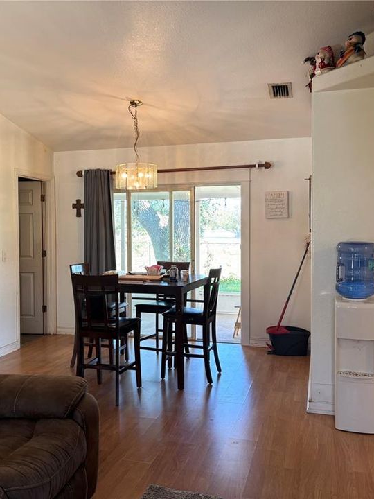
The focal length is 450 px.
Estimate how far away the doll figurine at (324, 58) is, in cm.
317.8
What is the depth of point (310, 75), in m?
3.395
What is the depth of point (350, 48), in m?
2.982
